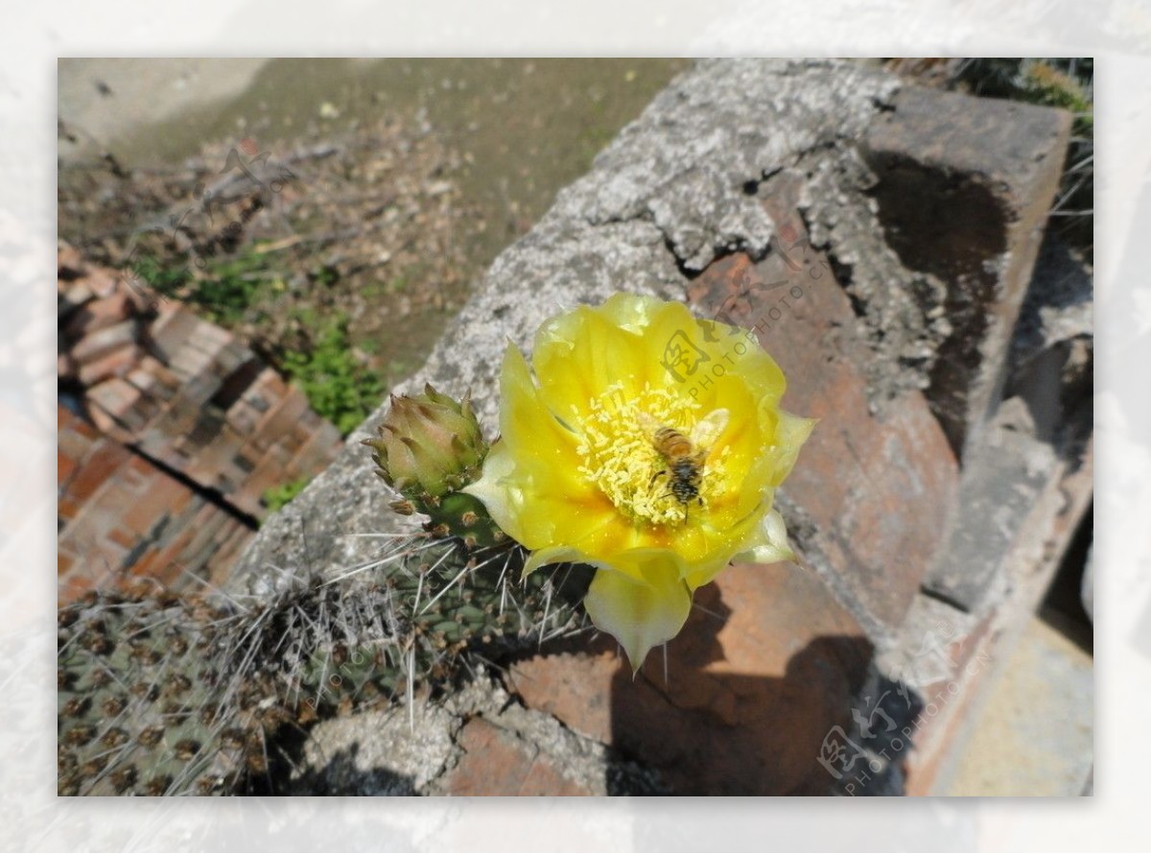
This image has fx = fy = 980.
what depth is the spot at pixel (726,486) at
24.9 cm.

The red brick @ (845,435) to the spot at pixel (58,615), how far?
27.8 cm.

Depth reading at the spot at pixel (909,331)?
38.4 cm.

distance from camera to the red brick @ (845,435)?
36.1 cm.

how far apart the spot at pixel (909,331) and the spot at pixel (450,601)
21.4 cm.

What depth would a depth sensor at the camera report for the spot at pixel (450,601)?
28.7 cm.

